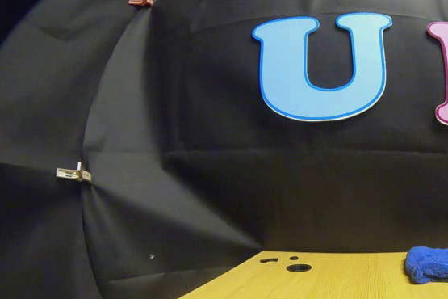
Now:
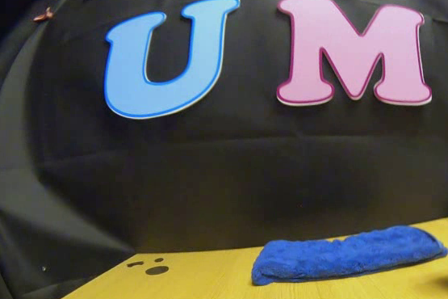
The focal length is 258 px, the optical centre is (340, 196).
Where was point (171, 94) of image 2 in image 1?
[337, 101]
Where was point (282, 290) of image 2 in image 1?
[443, 288]
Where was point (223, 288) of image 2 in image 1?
[384, 286]
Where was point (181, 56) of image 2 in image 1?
[343, 66]
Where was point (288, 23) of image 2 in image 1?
[439, 48]
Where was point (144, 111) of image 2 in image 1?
[308, 114]
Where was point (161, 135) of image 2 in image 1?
[320, 138]
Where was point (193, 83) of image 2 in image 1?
[359, 93]
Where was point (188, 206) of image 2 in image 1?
[340, 208]
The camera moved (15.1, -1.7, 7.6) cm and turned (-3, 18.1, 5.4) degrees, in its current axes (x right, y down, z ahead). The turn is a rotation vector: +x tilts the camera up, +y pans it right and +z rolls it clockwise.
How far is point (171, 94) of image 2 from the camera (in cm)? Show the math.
In image 1: (337, 101)
Lens distortion: too large to triangulate
Depth by eye ≈ 41.7 cm
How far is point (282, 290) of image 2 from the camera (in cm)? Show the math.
In image 1: (443, 288)
Lens distortion: too large to triangulate
Depth by eye ≈ 36.8 cm
